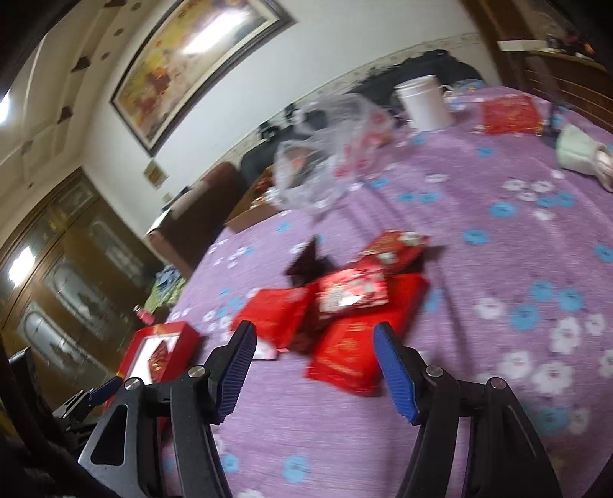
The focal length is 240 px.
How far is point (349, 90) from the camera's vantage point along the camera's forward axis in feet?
4.223

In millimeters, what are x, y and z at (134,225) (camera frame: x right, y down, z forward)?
(-2556, -552, 2659)

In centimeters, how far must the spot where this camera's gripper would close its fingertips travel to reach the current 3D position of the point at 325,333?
5.8

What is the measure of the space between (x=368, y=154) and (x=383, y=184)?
0.068 meters

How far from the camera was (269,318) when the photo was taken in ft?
0.598

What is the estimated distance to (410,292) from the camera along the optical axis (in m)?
0.158

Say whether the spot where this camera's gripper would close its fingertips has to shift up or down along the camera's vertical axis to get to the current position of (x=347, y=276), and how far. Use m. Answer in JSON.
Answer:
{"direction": "up", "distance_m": 0.028}

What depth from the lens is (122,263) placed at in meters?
2.440

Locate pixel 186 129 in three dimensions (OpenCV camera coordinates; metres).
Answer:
(-1.135, -1.211, 1.650)

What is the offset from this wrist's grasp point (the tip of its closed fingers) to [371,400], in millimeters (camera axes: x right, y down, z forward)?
(37, 52, 3)

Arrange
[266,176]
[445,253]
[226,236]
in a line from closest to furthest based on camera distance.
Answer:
[445,253] → [226,236] → [266,176]

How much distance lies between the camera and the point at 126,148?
1.813m

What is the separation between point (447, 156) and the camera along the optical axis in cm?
26.7

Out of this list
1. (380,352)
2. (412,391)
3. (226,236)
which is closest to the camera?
(412,391)

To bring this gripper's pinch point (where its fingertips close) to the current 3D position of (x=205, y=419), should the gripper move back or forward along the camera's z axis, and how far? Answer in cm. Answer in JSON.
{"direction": "back", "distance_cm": 7.5}

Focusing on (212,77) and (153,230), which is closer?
(153,230)

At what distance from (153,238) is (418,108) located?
4.786ft

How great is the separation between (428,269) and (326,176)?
0.226m

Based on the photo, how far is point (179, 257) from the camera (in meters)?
1.283

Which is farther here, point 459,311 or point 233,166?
point 233,166

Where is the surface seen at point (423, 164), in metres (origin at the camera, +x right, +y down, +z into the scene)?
(0.157, -0.141, 0.288)

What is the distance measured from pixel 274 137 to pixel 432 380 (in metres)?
1.724

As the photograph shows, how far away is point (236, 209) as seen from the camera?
58.2 centimetres

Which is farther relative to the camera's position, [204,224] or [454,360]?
[204,224]

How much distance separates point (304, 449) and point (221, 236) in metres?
0.561

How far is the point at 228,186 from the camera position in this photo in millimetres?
1736

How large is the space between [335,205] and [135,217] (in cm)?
341.6
